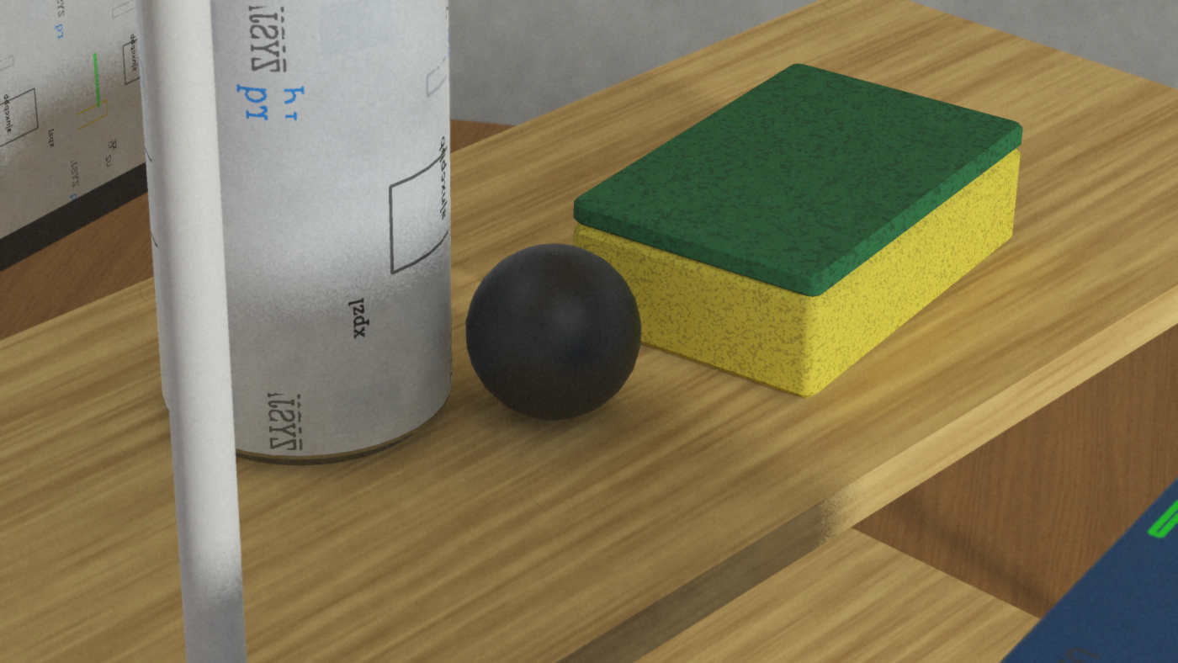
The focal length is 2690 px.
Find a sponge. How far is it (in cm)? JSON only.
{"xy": [803, 223], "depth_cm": 63.0}
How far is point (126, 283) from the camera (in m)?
1.12
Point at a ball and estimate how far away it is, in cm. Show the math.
Position in the image: (553, 331)
Opposite edges: (491, 269), (615, 393)
Size in pixels = √((615 - 491)² + (393 - 269)²) = 175 px
Physical size ≈ 3.9 cm
Depth = focal length × physical size / size in pixels = 2690 × 3.9 / 175 = 59.9 cm
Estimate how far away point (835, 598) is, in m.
0.91
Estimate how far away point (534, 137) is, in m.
0.75
